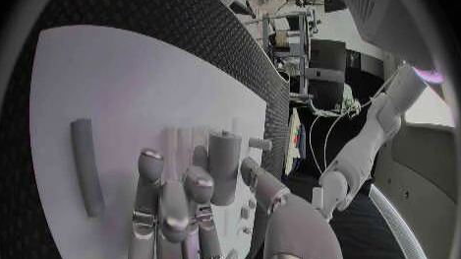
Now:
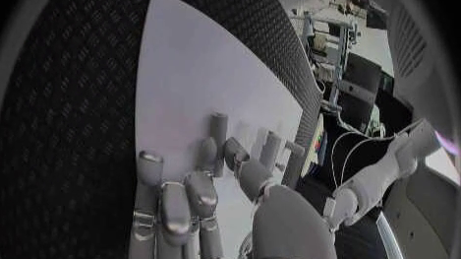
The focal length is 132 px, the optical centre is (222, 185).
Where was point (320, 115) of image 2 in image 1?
[294, 109]
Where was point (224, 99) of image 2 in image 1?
[137, 107]
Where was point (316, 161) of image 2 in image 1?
[298, 155]
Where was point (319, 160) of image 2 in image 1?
[301, 153]
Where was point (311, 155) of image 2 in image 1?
[292, 151]
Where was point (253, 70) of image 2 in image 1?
[176, 64]
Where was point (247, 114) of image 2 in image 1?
[178, 117]
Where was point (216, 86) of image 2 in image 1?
[123, 94]
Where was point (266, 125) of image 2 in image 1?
[214, 125]
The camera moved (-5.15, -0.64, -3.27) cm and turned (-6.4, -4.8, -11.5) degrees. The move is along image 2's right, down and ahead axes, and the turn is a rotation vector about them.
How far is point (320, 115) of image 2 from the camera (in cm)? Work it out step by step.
In image 1: (294, 109)
Lens distortion: too large to triangulate
Depth by eye ≈ 108.0 cm
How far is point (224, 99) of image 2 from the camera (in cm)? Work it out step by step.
In image 1: (137, 107)
Lens distortion: too large to triangulate
Depth by eye ≈ 11.8 cm
